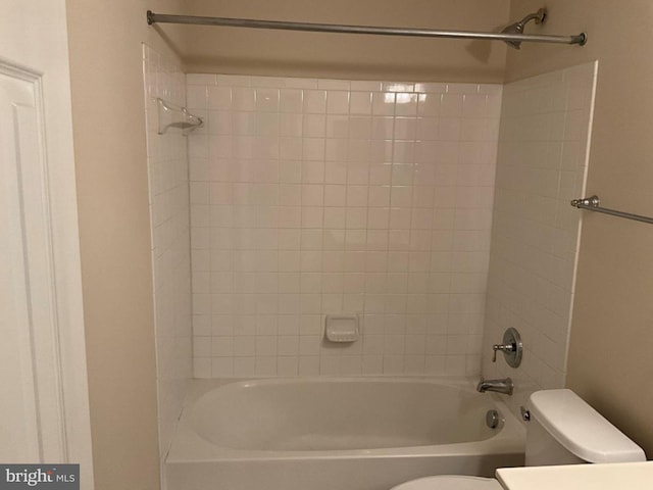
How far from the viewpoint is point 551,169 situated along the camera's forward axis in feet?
6.68

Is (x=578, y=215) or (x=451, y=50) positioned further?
(x=451, y=50)

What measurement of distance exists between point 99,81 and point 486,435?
84.2 inches

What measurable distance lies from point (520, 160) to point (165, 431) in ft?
5.97

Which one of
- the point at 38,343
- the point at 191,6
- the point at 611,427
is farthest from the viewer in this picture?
the point at 191,6

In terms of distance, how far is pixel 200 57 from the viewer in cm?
241

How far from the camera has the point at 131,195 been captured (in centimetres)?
155

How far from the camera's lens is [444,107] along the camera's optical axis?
254 centimetres

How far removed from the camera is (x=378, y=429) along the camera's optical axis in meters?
2.71

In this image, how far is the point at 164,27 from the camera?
1986mm

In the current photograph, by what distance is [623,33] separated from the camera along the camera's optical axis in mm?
1618

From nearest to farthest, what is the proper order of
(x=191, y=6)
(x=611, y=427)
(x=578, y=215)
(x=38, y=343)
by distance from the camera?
(x=38, y=343), (x=611, y=427), (x=578, y=215), (x=191, y=6)

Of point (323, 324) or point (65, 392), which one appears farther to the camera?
point (323, 324)

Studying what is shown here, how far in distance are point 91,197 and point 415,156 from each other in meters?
1.67

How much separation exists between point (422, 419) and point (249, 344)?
95cm

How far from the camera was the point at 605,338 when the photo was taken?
168 cm

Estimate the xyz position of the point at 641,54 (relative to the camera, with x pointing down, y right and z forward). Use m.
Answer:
(-0.54, 0.90, 1.54)

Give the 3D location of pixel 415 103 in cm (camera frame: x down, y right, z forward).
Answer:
(-66, 42, 253)

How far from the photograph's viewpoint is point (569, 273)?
1.89m

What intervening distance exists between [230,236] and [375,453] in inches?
46.2

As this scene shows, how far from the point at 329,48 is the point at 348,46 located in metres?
0.09

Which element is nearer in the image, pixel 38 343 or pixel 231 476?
pixel 38 343

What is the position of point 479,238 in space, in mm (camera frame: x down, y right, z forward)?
(-33, 751, 2654)
